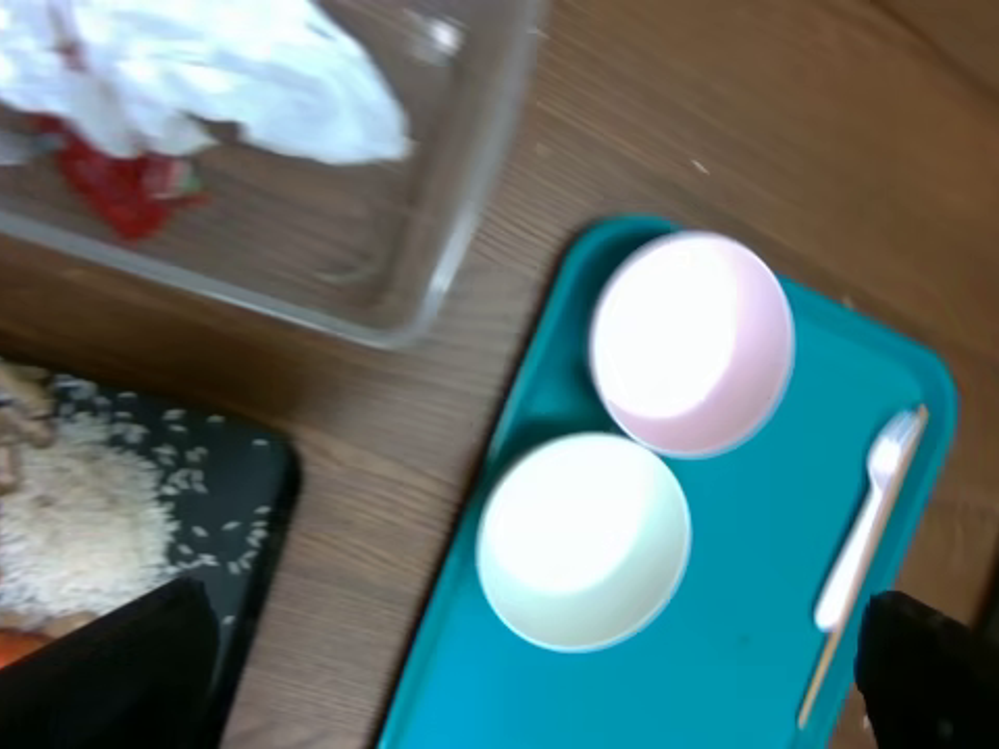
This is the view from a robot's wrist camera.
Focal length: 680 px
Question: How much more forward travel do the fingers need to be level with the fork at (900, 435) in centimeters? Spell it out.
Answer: Thirty-three centimetres

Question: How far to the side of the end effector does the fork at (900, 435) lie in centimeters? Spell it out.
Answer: Twenty-five centimetres to the right

